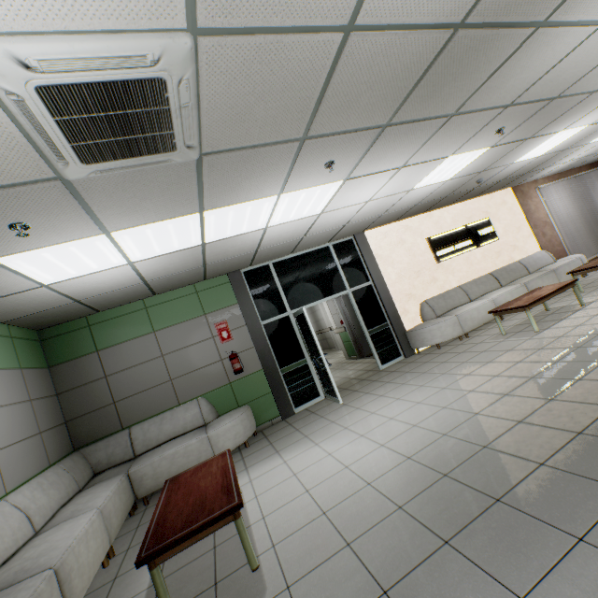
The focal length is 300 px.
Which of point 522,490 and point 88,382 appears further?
point 88,382

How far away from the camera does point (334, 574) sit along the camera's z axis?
6.65ft

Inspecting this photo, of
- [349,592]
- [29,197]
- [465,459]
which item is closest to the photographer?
[349,592]

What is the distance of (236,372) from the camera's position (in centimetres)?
594

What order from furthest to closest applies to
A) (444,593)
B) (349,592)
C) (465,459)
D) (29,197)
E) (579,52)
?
(579,52) > (465,459) > (29,197) > (349,592) > (444,593)

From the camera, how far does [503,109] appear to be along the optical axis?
13.0 ft

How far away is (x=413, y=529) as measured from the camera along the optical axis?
2.14 meters

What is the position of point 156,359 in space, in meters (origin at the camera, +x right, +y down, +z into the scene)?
(-2.75, 1.16, 5.76)

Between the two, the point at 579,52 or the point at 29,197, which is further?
the point at 579,52

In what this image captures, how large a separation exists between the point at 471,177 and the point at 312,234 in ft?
12.3

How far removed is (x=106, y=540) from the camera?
3.27m

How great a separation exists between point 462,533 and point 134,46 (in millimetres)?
3416

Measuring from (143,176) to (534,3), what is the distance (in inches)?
133

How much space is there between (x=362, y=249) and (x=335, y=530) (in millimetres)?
6088

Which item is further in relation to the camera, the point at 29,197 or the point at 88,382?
the point at 88,382

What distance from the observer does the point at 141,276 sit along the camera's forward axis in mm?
4715

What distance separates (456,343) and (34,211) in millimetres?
7361

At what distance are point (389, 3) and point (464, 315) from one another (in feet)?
20.9

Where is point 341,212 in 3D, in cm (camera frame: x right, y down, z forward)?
(77, -157, 544)

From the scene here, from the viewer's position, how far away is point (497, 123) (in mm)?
4285

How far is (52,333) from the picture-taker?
538cm

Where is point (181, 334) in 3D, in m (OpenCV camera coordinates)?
(-2.35, 0.70, 5.98)

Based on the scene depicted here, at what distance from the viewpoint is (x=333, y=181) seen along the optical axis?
13.4ft
